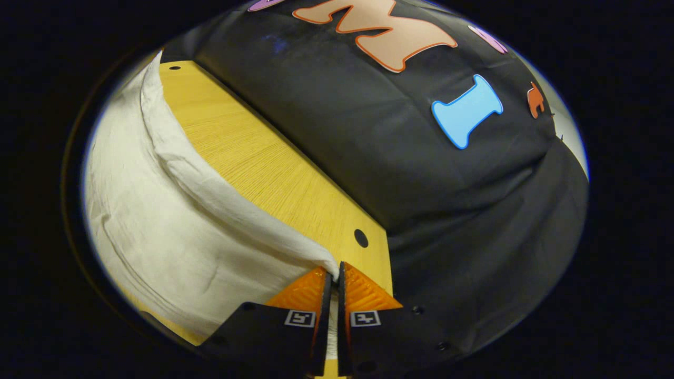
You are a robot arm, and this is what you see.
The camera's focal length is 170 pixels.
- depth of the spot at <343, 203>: 17.6 inches
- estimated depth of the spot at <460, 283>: 17.8 inches
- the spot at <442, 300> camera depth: 17.8 inches
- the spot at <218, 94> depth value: 10.6 inches
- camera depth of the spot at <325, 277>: 4.3 inches
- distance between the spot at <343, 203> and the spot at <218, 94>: 18.9 inches
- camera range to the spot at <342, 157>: 15.6 inches
